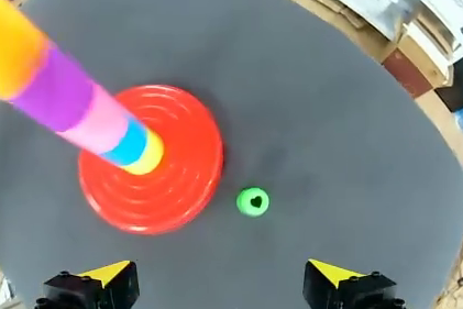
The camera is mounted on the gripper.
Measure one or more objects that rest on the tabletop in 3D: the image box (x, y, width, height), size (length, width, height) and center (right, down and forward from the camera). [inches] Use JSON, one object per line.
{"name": "green bead", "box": [236, 187, 35, 30], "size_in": [1.2, 1.1, 1.2], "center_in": [0.8, 2.0, 9.5]}

